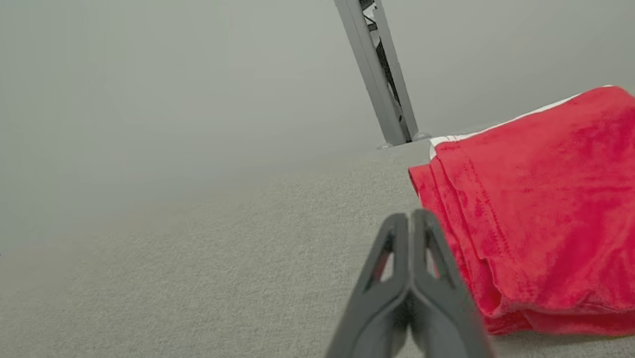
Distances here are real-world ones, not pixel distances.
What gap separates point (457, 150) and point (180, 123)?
68.2 centimetres

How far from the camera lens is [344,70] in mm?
741

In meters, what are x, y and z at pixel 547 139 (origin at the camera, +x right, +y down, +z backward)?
(0.139, -0.024, -0.240)

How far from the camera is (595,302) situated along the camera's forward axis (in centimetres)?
17.8

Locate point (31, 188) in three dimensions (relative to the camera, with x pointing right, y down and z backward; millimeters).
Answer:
(-585, 21, -1009)

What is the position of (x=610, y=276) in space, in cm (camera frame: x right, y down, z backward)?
(13.8, 4.7, -18.1)

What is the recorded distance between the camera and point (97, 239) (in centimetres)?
57.8

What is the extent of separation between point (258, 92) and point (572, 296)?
2.236 feet

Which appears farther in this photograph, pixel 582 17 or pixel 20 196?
pixel 20 196

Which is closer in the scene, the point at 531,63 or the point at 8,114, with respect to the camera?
the point at 531,63

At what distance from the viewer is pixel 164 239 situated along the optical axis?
0.488 m

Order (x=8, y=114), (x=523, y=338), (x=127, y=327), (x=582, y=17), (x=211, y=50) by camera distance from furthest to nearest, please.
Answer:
(x=8, y=114)
(x=211, y=50)
(x=582, y=17)
(x=127, y=327)
(x=523, y=338)

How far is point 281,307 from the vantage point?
12.24 inches

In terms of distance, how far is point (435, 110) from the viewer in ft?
2.478

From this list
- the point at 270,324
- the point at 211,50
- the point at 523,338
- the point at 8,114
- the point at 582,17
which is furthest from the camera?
the point at 8,114

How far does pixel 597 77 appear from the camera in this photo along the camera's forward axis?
0.655m

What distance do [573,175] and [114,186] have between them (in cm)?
92.6

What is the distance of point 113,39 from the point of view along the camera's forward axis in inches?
31.27

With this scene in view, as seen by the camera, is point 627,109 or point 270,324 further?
point 270,324

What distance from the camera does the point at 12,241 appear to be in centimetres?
110.3

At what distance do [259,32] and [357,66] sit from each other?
6.57 inches

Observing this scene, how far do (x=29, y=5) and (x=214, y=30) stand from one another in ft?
0.994

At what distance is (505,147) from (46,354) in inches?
15.37
